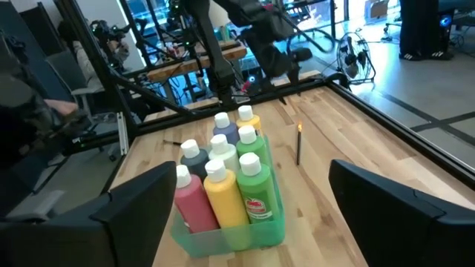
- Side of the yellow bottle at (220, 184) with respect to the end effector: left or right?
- left
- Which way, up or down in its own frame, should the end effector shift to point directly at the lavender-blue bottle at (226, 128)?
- down
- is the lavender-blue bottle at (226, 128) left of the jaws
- yes
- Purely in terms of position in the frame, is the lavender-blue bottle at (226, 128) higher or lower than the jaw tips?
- higher
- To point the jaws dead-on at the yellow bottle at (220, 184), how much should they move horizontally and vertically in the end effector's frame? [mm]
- 34 mm left, 134 mm down
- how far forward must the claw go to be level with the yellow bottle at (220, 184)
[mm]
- roughly 197 mm
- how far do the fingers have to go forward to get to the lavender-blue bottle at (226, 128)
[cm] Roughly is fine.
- roughly 35 cm
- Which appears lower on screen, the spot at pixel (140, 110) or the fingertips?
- the fingertips
